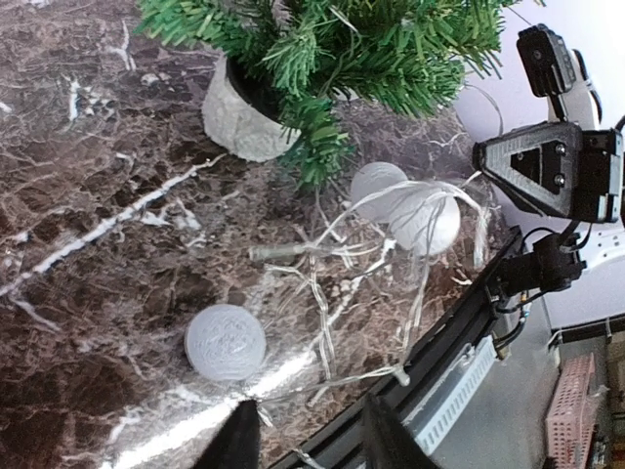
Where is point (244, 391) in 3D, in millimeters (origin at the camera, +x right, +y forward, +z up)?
(-43, 221, -112)

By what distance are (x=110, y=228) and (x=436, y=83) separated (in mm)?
222

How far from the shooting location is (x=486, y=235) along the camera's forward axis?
1.727 feet

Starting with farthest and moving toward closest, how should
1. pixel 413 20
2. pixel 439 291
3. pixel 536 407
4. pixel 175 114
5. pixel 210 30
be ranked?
pixel 536 407
pixel 439 291
pixel 175 114
pixel 210 30
pixel 413 20

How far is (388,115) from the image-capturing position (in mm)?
445

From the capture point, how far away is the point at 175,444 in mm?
181

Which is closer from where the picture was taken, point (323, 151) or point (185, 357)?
point (323, 151)

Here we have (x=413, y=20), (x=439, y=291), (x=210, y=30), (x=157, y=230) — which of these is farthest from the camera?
(x=439, y=291)

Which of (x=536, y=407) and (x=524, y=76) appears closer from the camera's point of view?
(x=536, y=407)

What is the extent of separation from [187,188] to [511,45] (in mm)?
720

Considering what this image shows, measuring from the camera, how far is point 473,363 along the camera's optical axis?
1.294ft

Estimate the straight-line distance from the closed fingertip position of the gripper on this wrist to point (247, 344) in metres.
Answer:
0.13

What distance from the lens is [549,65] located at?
17.3cm

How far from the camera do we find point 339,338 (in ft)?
0.93

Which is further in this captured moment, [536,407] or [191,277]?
[536,407]

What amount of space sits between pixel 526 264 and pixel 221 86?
0.51 metres

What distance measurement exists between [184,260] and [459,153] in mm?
525

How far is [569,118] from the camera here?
0.614 ft

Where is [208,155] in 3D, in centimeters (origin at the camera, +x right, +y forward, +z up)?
(-7.8, 26.2, 6.5)

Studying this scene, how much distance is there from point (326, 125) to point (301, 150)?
1.8 centimetres

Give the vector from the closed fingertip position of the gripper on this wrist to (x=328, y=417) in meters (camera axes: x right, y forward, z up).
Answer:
(0.018, 0.159, -0.098)

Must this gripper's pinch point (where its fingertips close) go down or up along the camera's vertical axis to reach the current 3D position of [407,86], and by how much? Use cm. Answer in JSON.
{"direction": "up", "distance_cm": 13.5}

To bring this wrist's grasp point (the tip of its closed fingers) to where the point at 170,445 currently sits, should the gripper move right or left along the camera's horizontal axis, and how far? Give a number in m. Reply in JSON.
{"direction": "left", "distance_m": 0.090}

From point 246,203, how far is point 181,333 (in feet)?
0.38

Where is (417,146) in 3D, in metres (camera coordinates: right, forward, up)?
(0.168, 0.468, 0.133)

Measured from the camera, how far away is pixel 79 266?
18.2 centimetres

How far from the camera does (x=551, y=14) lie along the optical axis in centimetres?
45.5
